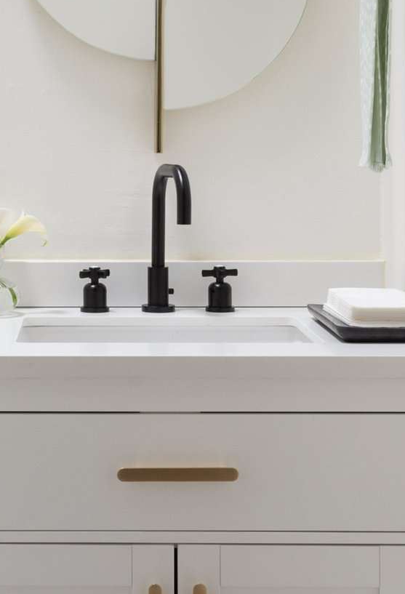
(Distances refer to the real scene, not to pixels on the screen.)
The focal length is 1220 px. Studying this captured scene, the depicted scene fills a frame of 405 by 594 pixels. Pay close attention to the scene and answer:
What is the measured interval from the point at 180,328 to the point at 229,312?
11cm

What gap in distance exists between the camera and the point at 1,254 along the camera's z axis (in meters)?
2.10

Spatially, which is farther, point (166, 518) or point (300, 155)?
point (300, 155)

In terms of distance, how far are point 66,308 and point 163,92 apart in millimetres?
405

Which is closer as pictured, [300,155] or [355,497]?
[355,497]

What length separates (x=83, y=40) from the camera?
210 cm

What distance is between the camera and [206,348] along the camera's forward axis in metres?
1.59

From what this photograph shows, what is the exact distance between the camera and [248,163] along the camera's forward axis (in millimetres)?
2151

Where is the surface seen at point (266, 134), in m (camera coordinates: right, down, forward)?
(0.11, -0.28, 2.15)

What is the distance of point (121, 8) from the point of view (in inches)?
82.6

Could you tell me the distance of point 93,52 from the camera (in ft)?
6.95

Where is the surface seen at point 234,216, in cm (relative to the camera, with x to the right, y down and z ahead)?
(5, -14, 215)

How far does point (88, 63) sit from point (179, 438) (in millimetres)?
827

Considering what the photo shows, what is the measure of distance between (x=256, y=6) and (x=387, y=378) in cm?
82

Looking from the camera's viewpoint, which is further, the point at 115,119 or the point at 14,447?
the point at 115,119

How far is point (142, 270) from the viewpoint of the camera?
6.89 feet

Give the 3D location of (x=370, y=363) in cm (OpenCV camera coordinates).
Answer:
(21, 8, 156)

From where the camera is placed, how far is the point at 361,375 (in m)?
1.56

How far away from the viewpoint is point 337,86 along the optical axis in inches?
84.9

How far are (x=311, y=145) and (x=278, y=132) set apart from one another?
62mm

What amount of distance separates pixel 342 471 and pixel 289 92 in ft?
2.67
